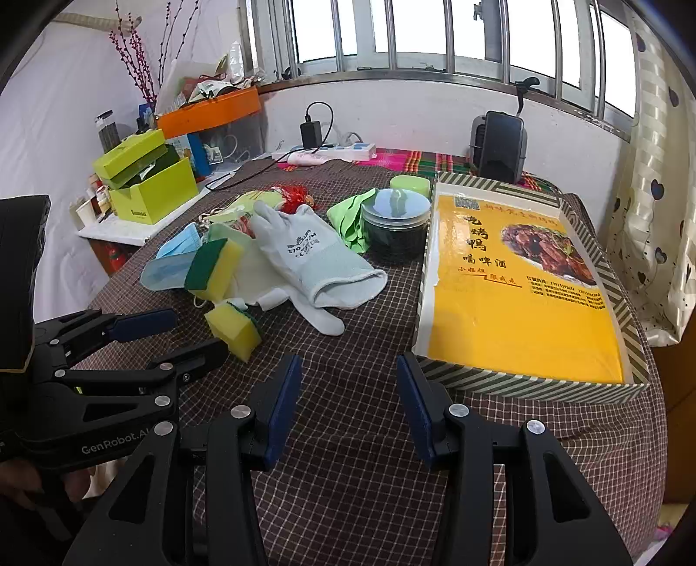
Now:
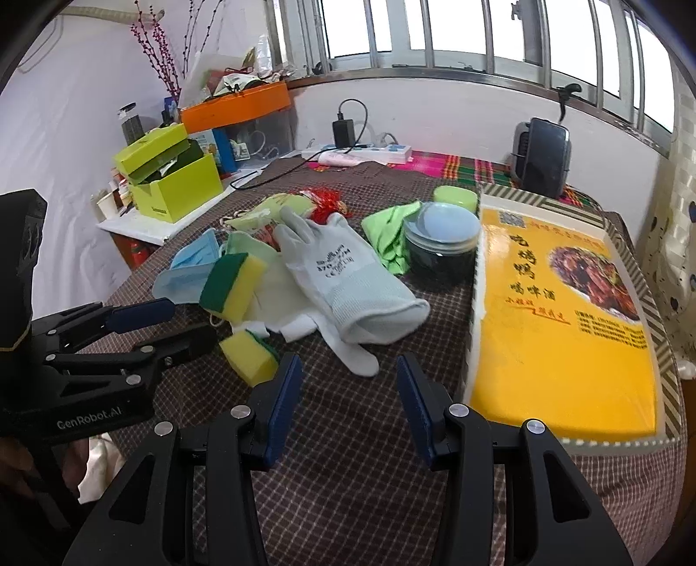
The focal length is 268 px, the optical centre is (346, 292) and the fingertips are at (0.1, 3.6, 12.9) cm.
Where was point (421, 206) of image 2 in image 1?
[377, 191]
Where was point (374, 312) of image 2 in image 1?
[337, 280]
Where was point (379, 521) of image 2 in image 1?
[354, 461]
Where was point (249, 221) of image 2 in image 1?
[226, 216]
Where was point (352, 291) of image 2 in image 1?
[318, 266]
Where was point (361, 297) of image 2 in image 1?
[327, 271]
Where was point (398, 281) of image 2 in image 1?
[359, 257]
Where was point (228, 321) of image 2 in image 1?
[210, 301]
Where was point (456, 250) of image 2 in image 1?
[407, 225]
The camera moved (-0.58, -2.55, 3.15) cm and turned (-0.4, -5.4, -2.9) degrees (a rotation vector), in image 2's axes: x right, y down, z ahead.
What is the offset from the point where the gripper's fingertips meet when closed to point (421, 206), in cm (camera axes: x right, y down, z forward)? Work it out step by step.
In image 1: (377, 191)
Lens distortion: small
Without the rotation = (377, 191) rotated by (0.4, 5.4, 2.9) degrees = (408, 190)
Parallax in y = 190 − 206 = -16 px
Pixels from centre = 190 − 292 = -102 px
Depth = (focal length × move down − pixels from centre × move ahead) / parallax = (268 × (-2.55) − (-102) × 3.15) / (-16) = (-683.4 − (-321.3)) / (-16) = -362.1 / (-16) = 22.6 cm
Right of the camera ≈ 6.8 cm
Down from the camera ≈ -7.7 cm
Offset = (right, down, depth) − fingertips = (6.8, -7.7, 22.6) − (0.1, 3.6, 12.9) = (6.7, -11.3, 9.7) cm
Between the fingers? no
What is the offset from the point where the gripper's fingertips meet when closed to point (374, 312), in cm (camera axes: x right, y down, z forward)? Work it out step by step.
In image 1: (337, 280)
Lens distortion: small
Without the rotation = (337, 280) rotated by (0.4, 5.4, 2.9) degrees = (363, 278)
Parallax in y = 278 − 312 = -34 px
Pixels from centre = 278 − 292 = -14 px
Depth = (focal length × move down − pixels from centre × move ahead) / parallax = (268 × (-2.55) − (-14) × 3.15) / (-34) = (-683.4 − (-44.1)) / (-34) = -639.3 / (-34) = 18.8 cm
Right of the camera = (x − centre x) × depth / focal length = (374 − 346) × 18.8 / 268 = 2.0 cm
Down from the camera = (y − centre y) × depth / focal length = (312 − 292) × 18.8 / 268 = 1.4 cm
Offset = (right, down, depth) − fingertips = (2.0, 1.4, 18.8) − (0.1, 3.6, 12.9) = (1.9, -2.2, 5.9) cm
Between the fingers? no
